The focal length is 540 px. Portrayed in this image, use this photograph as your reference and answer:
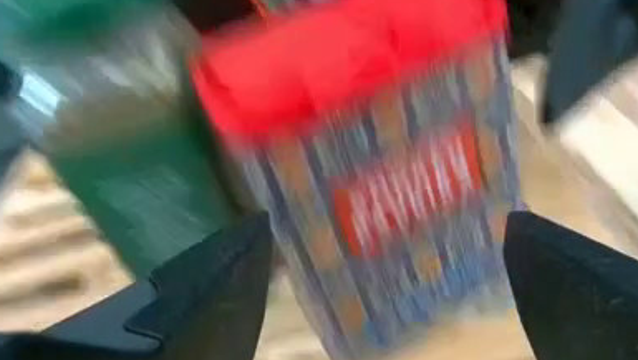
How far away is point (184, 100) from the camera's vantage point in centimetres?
13.2

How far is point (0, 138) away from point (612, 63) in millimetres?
3347

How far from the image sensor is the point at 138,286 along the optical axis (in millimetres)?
76

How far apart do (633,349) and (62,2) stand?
122mm

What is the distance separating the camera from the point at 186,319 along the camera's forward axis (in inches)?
2.72

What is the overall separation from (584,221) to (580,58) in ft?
0.164

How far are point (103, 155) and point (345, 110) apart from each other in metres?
0.064

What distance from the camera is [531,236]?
0.299 ft

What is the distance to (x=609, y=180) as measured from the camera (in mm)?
399

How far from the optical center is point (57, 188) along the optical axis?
274mm

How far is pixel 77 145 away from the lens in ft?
0.431

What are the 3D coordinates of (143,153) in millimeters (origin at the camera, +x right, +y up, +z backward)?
(-44, 7, -136)

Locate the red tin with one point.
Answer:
[370, 176]

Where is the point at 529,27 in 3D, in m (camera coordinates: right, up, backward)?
(0.085, 0.062, -0.212)

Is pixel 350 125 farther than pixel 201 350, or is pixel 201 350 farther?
pixel 350 125

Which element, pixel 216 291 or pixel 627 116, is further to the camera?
pixel 627 116

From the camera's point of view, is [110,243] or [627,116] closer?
[110,243]

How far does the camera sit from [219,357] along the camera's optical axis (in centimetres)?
8.1
